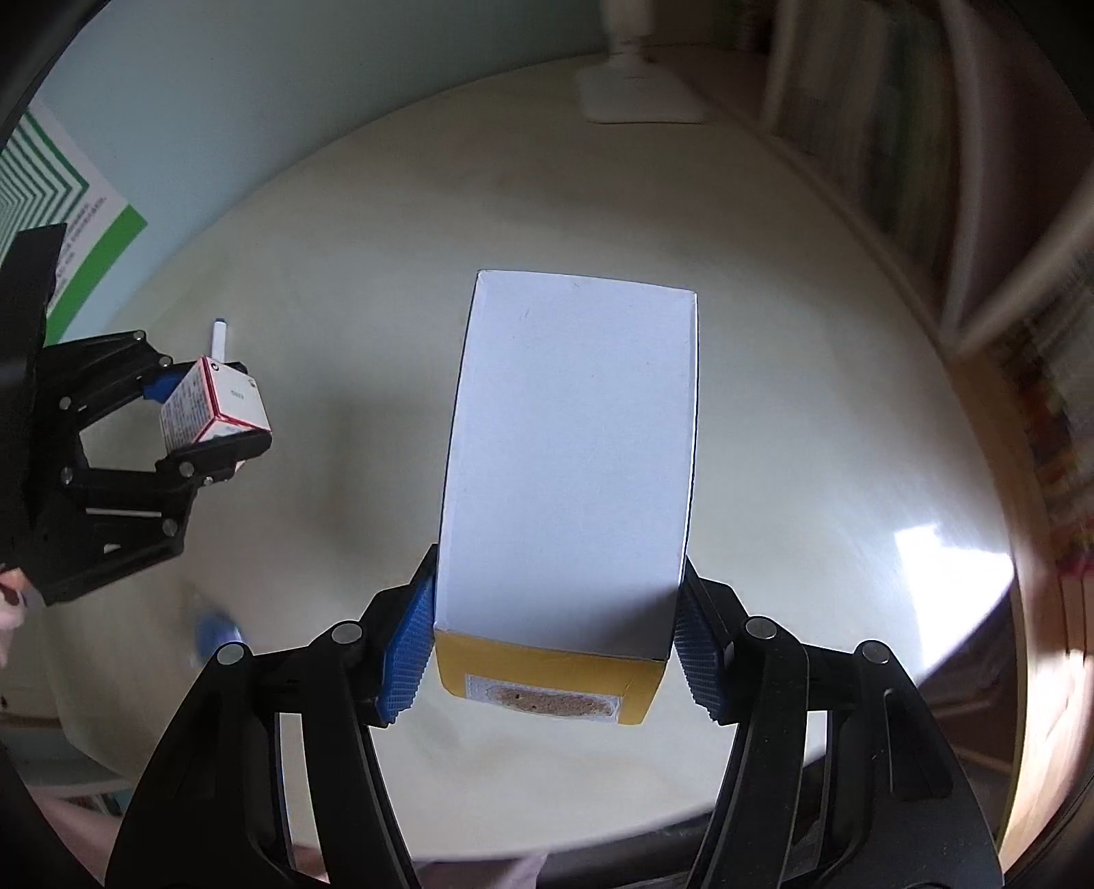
Query: Is the long white box's width under 4.5 in? Answer yes or no.
Result: Yes
Query: Say the depth of the long white box. Tell me briefly.
Result: Maybe 3.6 in.
